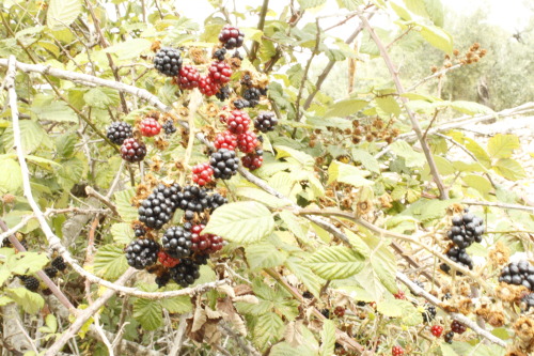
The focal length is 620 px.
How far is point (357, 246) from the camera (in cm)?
27.3
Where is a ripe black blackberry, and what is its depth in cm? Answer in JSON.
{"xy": [159, 205], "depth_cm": 27.1}
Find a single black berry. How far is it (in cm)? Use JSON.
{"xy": [142, 252], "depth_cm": 27.8}
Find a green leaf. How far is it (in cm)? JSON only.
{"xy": [241, 222], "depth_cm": 26.6}
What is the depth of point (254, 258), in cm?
32.1
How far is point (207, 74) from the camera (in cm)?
33.1
